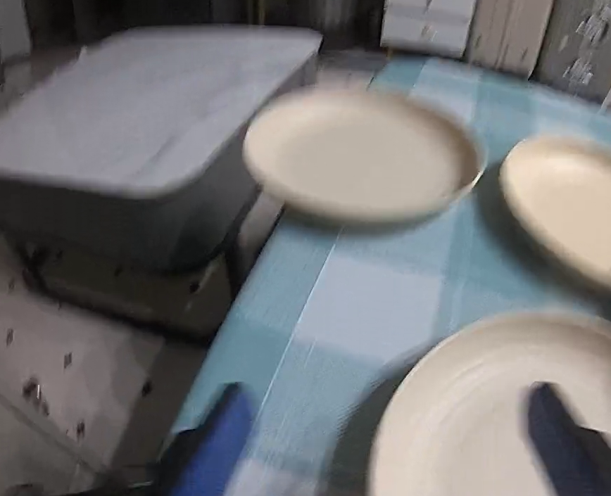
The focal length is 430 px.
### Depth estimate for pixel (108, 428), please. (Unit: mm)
620 millimetres, roughly.

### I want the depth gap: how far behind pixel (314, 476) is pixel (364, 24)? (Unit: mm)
Roughly 1496 millimetres.

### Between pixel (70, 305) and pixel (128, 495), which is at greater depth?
Pixel (70, 305), I'd say.

